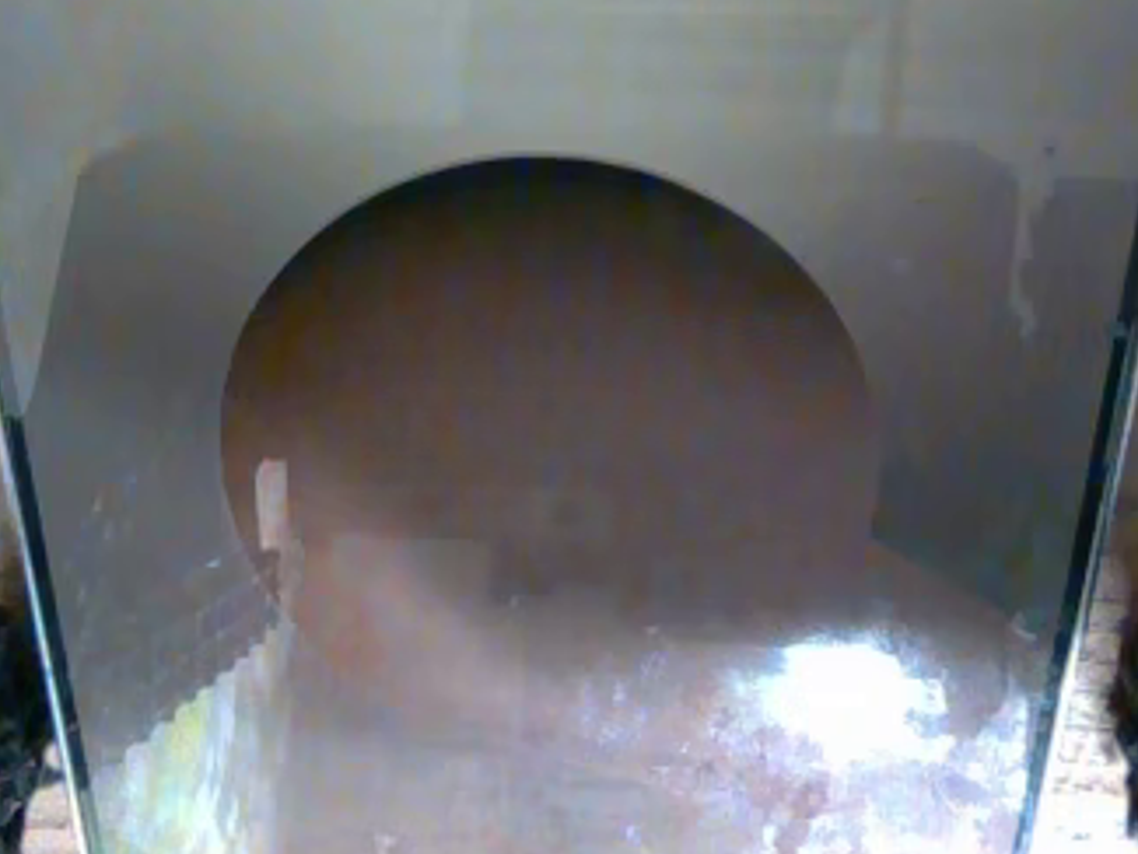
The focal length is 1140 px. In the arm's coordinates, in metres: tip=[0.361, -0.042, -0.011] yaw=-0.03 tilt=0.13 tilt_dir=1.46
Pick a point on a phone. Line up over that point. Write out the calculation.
Phone: pixel (565, 12)
Spot straight below the gripper: (582, 676)
Error right in the image ≈ -0.001 m
Error up in the image ≈ 0.055 m
Image right, in the arm's axes = (cos(yaw), sin(yaw)) = (cos(-0.03), sin(-0.03)) = (1.000, -0.030)
Image up, in the arm's axes = (-sin(yaw), cos(yaw)) = (0.030, 1.000)
Move = error right · image right + error up · image up = -0.001 · (1.000, -0.030) + 0.055 · (0.030, 1.000) = (0.001, 0.055) m
Goal = tip + move = (0.361, -0.042) + (0.001, 0.055) = (0.362, 0.013) m
Distance to move = √(0.001² + 0.055²) = 0.055 m
Already lined up (within 0.02 m)? 0.055 ≥ 0.02, so no
